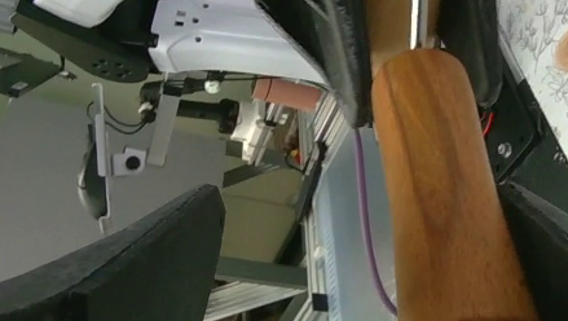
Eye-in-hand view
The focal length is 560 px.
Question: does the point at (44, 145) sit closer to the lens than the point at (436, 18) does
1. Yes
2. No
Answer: 2.

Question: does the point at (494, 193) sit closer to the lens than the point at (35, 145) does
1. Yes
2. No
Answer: 1.

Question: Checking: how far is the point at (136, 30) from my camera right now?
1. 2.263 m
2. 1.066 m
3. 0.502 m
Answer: 3.

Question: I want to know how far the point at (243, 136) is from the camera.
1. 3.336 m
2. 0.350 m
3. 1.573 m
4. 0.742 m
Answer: 3.

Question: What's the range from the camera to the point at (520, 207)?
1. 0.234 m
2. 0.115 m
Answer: 2.

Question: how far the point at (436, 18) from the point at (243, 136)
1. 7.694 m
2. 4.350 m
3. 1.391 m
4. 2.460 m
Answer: 3.

